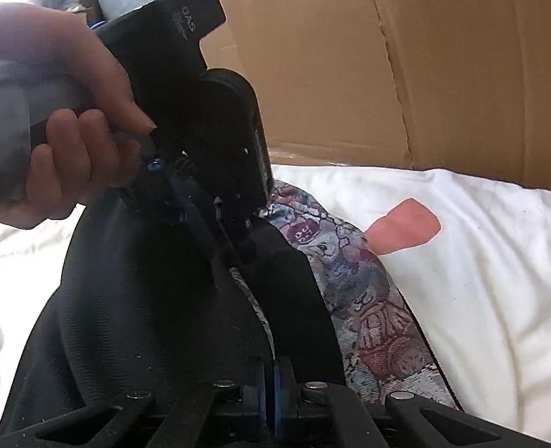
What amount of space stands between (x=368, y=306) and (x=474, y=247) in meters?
0.09

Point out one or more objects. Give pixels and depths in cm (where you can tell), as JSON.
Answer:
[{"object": "white bedding", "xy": [515, 293], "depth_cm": 21.7}, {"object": "patterned cloth", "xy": [360, 283], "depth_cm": 25.4}, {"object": "black shorts", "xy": [145, 305]}]

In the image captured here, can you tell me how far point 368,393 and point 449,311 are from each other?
76 millimetres

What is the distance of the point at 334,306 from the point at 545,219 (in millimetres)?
174

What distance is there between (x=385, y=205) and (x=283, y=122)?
0.20 metres

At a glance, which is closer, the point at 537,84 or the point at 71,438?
the point at 71,438

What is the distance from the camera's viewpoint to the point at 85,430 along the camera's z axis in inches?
2.65

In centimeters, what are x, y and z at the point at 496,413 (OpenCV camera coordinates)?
(11.2, 9.1, 16.3)

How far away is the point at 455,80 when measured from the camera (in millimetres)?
303

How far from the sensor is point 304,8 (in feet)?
1.17

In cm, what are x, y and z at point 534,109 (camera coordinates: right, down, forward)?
(20.9, -9.9, 26.9)

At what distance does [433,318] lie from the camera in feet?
0.74

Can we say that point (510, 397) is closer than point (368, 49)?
Yes

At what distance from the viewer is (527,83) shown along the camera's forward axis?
0.26 m

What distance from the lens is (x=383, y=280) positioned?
0.25 metres

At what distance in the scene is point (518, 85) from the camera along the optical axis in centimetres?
26.5

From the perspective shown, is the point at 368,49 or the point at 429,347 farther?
the point at 368,49

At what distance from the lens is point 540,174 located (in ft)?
0.98
